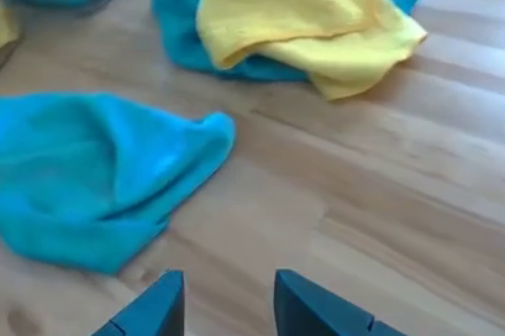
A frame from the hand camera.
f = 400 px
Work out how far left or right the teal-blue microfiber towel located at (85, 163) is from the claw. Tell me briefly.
Maybe 10.2 centimeters left.
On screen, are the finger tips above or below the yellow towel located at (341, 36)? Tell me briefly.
In the frame, the finger tips are below the yellow towel located at (341, 36).
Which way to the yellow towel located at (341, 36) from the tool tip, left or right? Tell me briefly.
Right, I think.
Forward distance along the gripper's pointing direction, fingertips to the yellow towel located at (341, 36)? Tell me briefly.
Approximately 25.9 centimeters.
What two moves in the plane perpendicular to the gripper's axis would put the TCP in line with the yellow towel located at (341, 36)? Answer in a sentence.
Shift 10.6 centimeters right and 8.0 centimeters up.
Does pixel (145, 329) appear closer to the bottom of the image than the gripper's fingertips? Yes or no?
Yes.
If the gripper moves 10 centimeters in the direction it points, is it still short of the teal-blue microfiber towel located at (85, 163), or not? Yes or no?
yes
